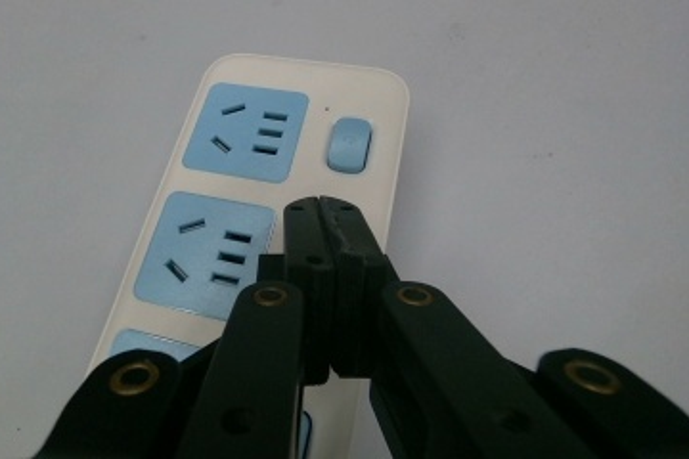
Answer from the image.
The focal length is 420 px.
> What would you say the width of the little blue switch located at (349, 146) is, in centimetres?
It's about 1.1 centimetres across.
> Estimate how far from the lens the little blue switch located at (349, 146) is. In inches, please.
Close to 5.0 inches.
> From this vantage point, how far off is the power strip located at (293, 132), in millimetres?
About 131 millimetres from the camera.
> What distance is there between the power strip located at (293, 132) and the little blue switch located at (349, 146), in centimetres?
Roughly 1.8 centimetres.
